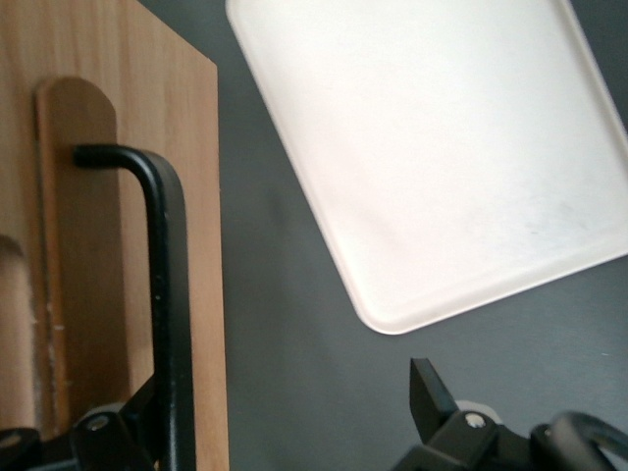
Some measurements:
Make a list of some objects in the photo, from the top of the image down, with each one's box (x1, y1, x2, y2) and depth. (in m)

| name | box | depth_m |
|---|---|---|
| white plastic tray | [228, 0, 628, 334] | 0.348 |
| wooden board | [0, 0, 229, 470] | 0.178 |
| wooden board | [36, 78, 131, 430] | 0.120 |
| black metal hook | [74, 145, 195, 471] | 0.113 |

